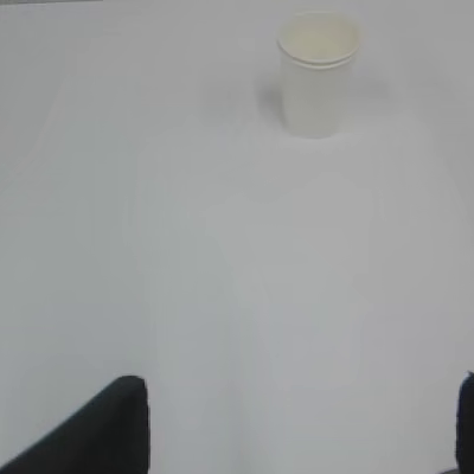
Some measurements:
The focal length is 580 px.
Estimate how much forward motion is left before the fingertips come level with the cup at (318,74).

39.9 centimeters.

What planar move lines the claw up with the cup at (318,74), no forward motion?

1.5 centimeters to the right, then 5.1 centimeters up.

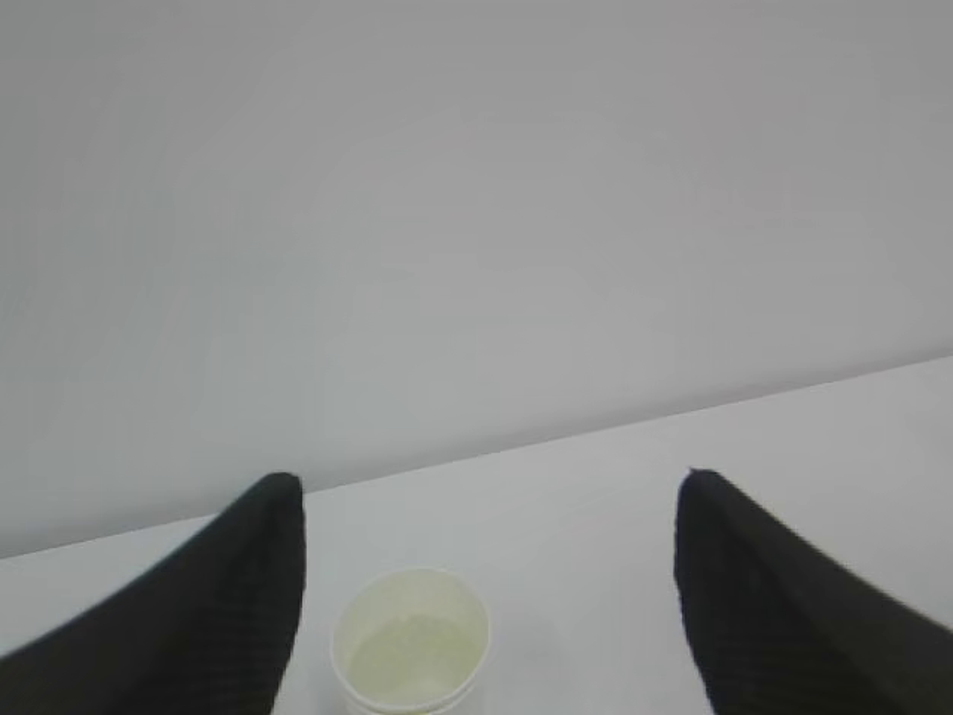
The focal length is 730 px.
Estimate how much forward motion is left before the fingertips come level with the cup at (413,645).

17.9 centimeters.

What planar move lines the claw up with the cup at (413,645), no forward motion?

3.5 centimeters to the left, then 19.3 centimeters down.

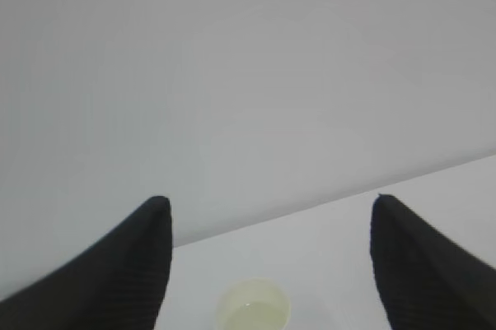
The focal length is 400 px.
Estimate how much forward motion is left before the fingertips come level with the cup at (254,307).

20.0 centimeters.

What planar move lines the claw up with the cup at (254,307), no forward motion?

1.3 centimeters to the left, then 23.2 centimeters down.

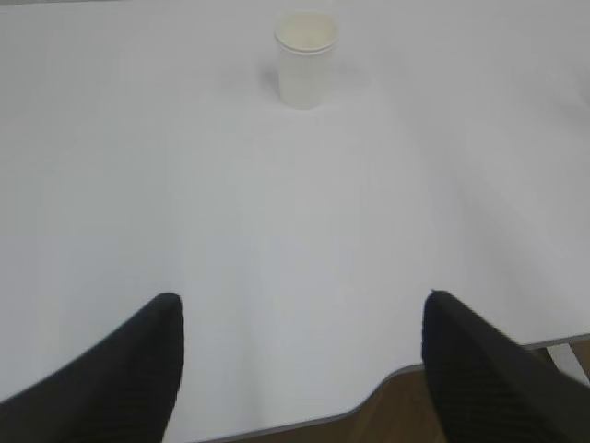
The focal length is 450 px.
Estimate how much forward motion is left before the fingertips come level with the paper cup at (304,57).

39.8 centimeters.

